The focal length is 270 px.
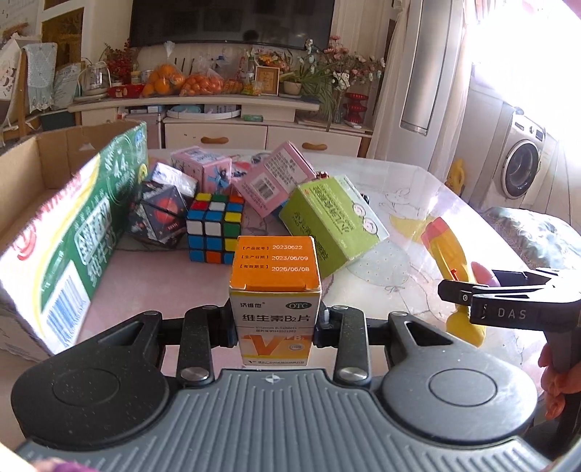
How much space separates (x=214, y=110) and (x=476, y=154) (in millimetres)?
1692

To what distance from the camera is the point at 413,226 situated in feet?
1.16

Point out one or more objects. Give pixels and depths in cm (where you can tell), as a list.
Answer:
- green medicine box [330,222]: 22.2 cm
- water gun [447,247]
- small orange-and-white vitamin box [275,287]: 9.1 cm
- open cardboard box [36,163]
- green milk carton [73,232]: 15.8 cm
- black faceted puzzle [160,214]: 22.4 cm

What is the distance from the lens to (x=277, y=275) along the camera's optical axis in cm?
9.5

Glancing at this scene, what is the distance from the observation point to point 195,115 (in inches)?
47.82

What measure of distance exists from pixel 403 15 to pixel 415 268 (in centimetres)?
145.0

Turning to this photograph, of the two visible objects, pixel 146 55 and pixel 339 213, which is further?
pixel 146 55

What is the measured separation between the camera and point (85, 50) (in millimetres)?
1059

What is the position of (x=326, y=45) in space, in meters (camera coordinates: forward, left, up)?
(1.258, -0.275, 1.045)

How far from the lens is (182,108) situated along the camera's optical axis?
1243 millimetres

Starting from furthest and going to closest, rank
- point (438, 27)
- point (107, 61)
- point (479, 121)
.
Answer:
1. point (479, 121)
2. point (107, 61)
3. point (438, 27)

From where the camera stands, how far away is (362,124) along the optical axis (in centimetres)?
142.9

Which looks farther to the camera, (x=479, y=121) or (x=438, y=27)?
(x=479, y=121)

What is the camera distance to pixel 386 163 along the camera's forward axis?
1.866ft

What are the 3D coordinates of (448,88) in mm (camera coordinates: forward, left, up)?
(1035, -865, 723)

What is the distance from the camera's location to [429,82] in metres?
1.07

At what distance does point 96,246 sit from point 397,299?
10.87 inches

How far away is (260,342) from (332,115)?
1.45 meters
